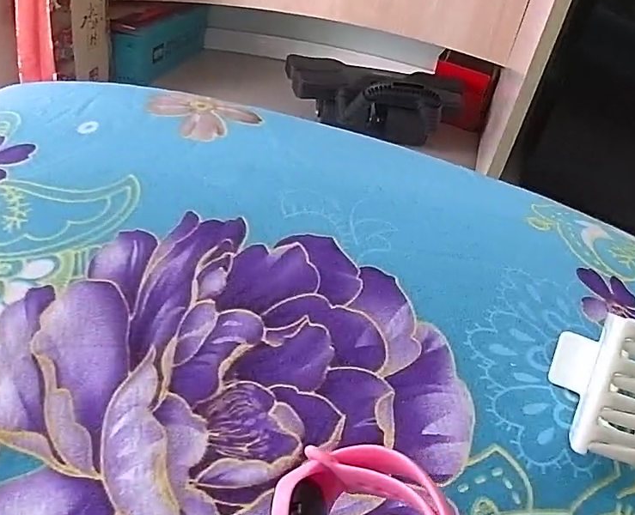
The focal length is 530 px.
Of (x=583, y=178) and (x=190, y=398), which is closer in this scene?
(x=190, y=398)

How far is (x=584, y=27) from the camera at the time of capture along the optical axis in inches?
36.06

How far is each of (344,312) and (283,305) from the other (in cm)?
2.5

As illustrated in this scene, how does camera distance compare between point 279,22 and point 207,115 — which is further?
point 279,22

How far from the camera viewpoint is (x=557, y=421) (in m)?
0.19

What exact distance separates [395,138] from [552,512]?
110.7cm

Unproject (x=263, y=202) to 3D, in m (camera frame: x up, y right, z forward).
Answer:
(0.028, -0.027, 0.265)

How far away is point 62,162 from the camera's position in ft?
0.92

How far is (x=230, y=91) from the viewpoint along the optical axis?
135.1cm

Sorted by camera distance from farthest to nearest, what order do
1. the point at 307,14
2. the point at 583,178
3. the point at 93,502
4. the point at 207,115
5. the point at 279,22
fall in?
the point at 279,22 > the point at 307,14 > the point at 583,178 > the point at 207,115 > the point at 93,502

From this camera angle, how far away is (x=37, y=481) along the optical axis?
145mm

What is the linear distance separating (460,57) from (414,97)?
0.46 metres

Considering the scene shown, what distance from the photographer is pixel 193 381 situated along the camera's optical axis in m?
0.18

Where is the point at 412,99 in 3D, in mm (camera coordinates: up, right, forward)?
(303, 167, 949)

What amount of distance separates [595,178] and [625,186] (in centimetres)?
7.6

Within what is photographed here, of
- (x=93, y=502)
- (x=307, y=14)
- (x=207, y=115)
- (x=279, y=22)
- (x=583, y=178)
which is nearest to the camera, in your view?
(x=93, y=502)

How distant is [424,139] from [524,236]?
969mm

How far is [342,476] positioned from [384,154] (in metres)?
0.23

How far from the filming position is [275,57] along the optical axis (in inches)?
61.27

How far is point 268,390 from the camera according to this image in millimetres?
185

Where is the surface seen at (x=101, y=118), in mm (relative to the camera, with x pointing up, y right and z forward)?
(97, -139, 318)

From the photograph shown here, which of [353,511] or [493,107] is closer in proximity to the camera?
[353,511]

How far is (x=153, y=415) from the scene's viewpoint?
0.559 ft
